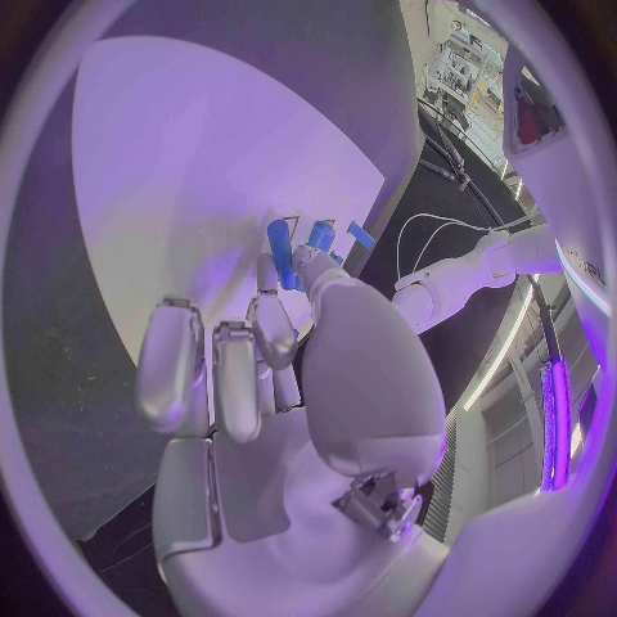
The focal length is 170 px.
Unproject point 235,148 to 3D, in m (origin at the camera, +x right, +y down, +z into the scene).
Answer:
(-0.034, -0.066, 0.072)

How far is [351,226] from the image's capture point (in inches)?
9.86

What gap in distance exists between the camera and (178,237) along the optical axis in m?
0.075

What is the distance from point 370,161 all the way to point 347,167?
68 millimetres

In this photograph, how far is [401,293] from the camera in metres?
0.341

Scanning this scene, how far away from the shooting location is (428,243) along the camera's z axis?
1.919 ft

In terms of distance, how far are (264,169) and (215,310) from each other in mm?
94

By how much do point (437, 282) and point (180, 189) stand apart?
1.432 feet

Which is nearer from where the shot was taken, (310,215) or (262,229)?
(262,229)

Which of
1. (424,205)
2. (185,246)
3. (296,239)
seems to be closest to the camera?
(185,246)

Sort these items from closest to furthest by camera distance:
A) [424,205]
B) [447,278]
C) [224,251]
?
[224,251] < [447,278] < [424,205]

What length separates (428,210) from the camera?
0.549 metres

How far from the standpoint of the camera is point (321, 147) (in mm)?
118

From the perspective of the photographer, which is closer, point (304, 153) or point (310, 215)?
point (304, 153)

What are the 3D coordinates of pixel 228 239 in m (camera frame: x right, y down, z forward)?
(-0.048, -0.036, 0.104)

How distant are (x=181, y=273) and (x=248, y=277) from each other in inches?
2.42

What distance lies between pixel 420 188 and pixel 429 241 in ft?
0.587

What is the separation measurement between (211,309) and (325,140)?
0.144m

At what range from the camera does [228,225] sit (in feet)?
0.321

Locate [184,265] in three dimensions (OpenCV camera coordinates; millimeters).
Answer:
(-69, -20, 87)

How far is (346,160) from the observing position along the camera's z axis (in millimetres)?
154

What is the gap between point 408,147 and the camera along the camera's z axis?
0.953ft

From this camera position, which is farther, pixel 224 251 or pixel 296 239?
pixel 296 239
